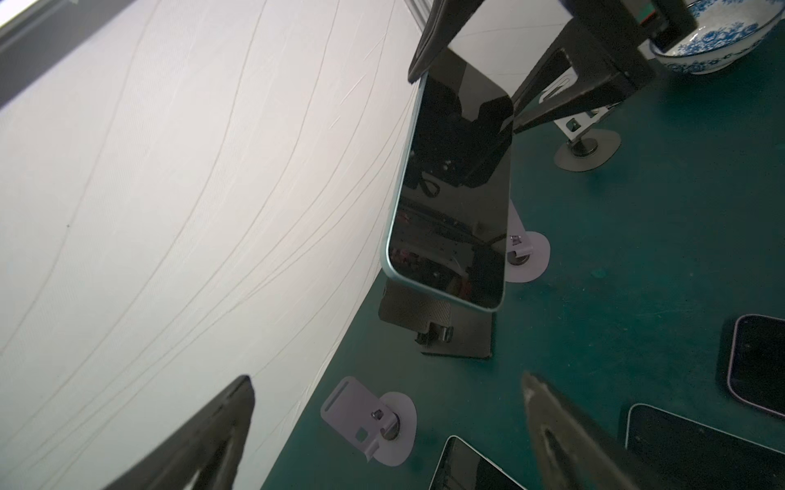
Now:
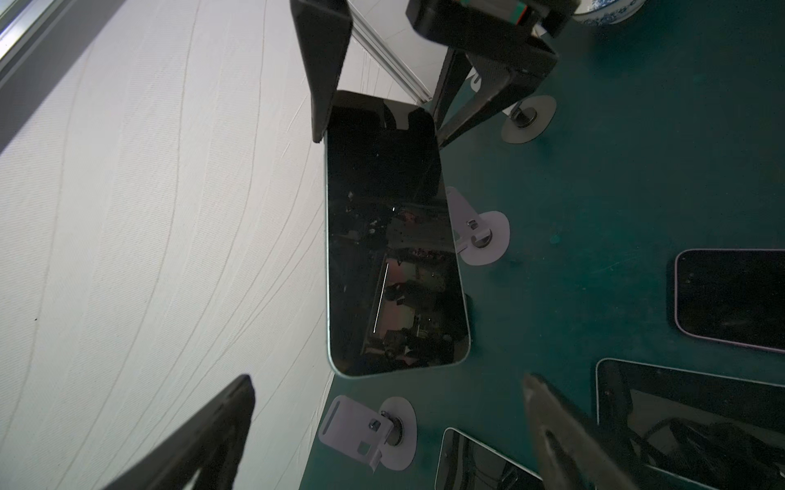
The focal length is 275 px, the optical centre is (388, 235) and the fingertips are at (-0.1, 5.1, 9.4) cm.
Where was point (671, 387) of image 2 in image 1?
[714, 449]
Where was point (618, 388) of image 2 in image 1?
[652, 437]
